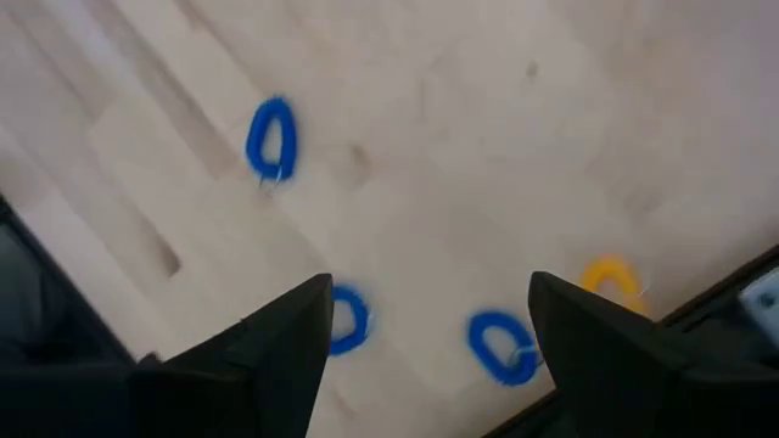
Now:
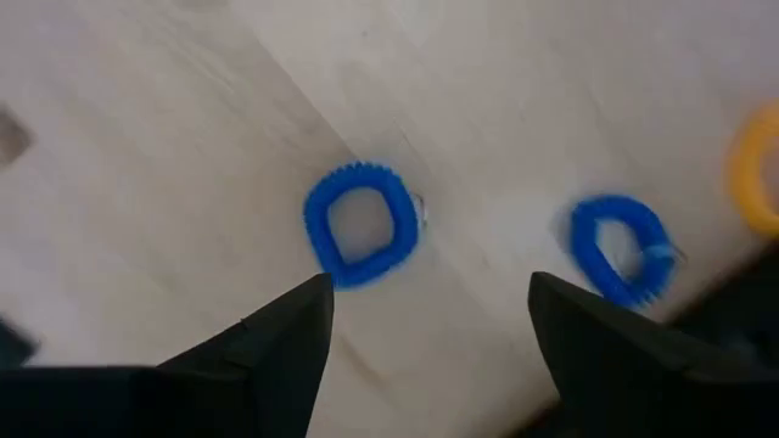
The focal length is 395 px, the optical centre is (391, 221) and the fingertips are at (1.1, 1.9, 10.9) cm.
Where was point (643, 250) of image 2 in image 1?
[519, 349]
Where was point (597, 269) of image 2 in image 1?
[485, 359]
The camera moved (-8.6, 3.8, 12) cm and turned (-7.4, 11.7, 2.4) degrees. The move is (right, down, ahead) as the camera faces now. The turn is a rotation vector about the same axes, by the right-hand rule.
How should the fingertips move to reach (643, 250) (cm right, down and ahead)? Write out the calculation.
Same point in image 1: (519, 349)
Lens distortion: small
With the camera's turn undone = (519, 349) rotated by (7.4, -11.7, -2.4) degrees = (435, 287)
Parallax in x = 435 − 643 = -208 px
Pixels from centre = 435 − 391 = 44 px
Depth = (focal length × move right − pixels from centre × move ahead) / parallax = (395 × (-8.6) − 44 × 12) / (-208) = (-3397 − 528) / (-208) = -3925 / (-208) = 18.9 cm
Right of the camera = (x − centre x) × depth / focal length = (643 − 391) × 18.9 / 395 = 12.1 cm
Down from the camera = (y − centre y) × depth / focal length = (250 − 221) × 18.9 / 395 = 1.4 cm
Offset = (right, down, depth) − fingertips = (12.1, 1.4, 18.9) − (1.1, 1.9, 10.9) = (11.0, -0.5, 8.0) cm
Is that point where the fingertips would close? no
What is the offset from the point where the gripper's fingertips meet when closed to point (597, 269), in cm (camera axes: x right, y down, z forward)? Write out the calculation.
Same point in image 1: (485, 359)
Lens distortion: small
With the camera's turn undone = (485, 359) rotated by (7.4, -11.7, -2.4) degrees = (405, 299)
Parallax in x = 405 − 597 = -192 px
Pixels from centre = 405 − 391 = 14 px
Depth = (focal length × move right − pixels from centre × move ahead) / parallax = (395 × (-8.6) − 14 × 12) / (-192) = (-3397 − 168) / (-192) = -3565 / (-192) = 18.6 cm
Right of the camera = (x − centre x) × depth / focal length = (597 − 391) × 18.6 / 395 = 9.7 cm
Down from the camera = (y − centre y) × depth / focal length = (269 − 221) × 18.6 / 395 = 2.3 cm
Offset = (right, down, depth) − fingertips = (9.7, 2.3, 18.6) − (1.1, 1.9, 10.9) = (8.6, 0.4, 7.7) cm
Is that point where the fingertips would close? no
